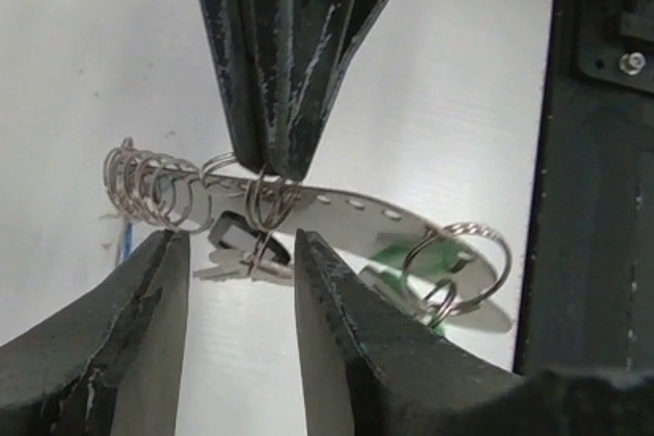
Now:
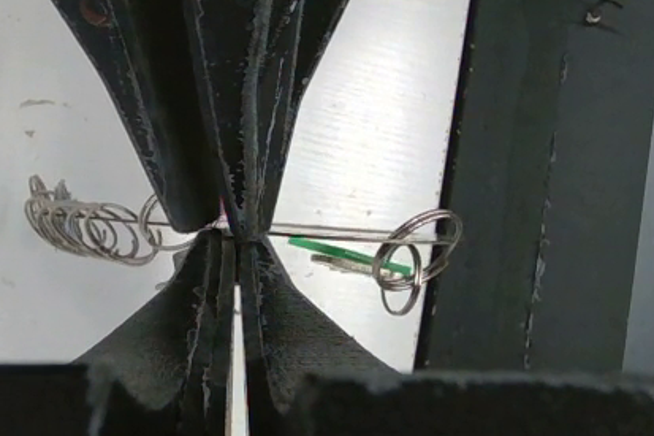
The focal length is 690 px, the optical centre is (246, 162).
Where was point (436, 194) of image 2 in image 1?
[513, 321]
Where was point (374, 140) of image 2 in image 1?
hidden
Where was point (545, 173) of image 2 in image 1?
[627, 303]
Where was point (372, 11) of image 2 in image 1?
[443, 136]
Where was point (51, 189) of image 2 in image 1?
moved
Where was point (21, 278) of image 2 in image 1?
hidden
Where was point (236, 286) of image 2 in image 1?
on the gripper
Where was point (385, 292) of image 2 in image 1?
hidden
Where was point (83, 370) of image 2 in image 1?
on the gripper
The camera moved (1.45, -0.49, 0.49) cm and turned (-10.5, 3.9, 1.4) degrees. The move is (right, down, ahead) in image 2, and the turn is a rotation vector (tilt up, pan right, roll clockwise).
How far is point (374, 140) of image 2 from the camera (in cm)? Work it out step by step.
Same point in image 1: hidden, so can't triangulate
Depth ≈ 39.6 cm
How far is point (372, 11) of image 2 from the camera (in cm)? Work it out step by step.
Same point in image 1: (443, 136)
Lens distortion: small
Without the rotation = (443, 136) rotated by (10.5, -3.9, -1.4) degrees = (395, 4)
Disparity in x = 395 - 372 = 23 px
Pixels from centre = 395 - 246 = 149 px
Depth = (focal length · move right - pixels from centre · move ahead) / disparity = (690 · 1.45 - 149 · 0.49) / 23 = (1000.5 - 73.01) / 23 = 927.49 / 23 = 40.3 cm
